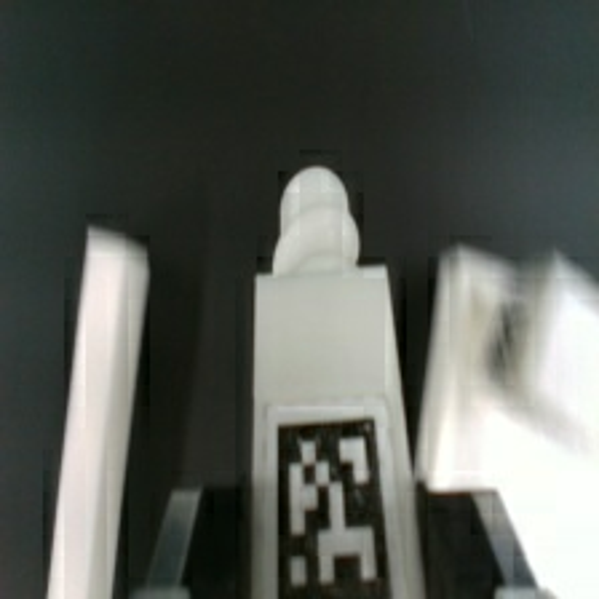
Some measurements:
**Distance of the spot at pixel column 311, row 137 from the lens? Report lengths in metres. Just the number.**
0.252

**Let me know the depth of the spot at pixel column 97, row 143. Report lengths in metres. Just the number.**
0.251

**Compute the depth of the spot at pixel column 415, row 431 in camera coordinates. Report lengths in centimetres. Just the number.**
23.9

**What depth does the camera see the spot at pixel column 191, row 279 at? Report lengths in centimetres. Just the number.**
24.8

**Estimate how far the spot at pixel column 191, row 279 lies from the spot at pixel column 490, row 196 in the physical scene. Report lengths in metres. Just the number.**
0.177

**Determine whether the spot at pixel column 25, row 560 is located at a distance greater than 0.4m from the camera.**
Nope.

